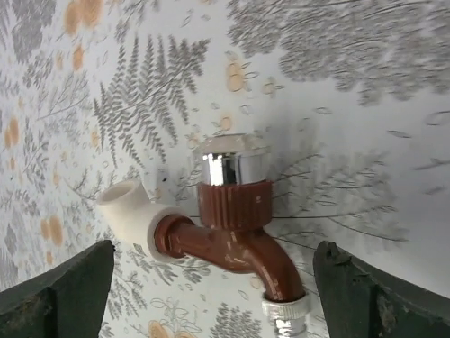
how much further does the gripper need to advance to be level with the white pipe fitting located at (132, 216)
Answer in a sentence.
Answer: The axial distance from the jaws to the white pipe fitting located at (132, 216) is 2 in.
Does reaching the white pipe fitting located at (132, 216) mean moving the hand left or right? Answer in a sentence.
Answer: With the gripper as reference, the white pipe fitting located at (132, 216) sits to the left.
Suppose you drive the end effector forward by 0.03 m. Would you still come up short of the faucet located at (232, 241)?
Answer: No.
